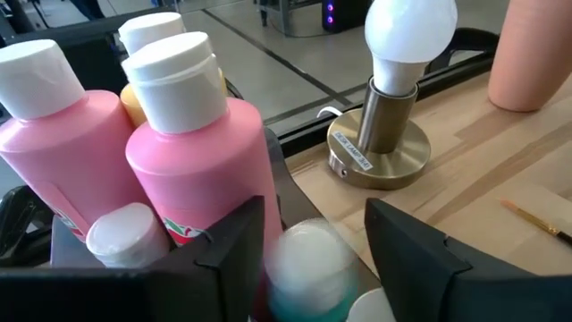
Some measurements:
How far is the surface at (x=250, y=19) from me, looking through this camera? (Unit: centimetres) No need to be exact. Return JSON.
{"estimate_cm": 393}
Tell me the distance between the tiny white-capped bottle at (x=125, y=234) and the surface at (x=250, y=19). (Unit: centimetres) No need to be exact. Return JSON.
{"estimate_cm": 434}
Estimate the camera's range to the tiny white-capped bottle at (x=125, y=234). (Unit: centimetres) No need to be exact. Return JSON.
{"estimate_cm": 11}
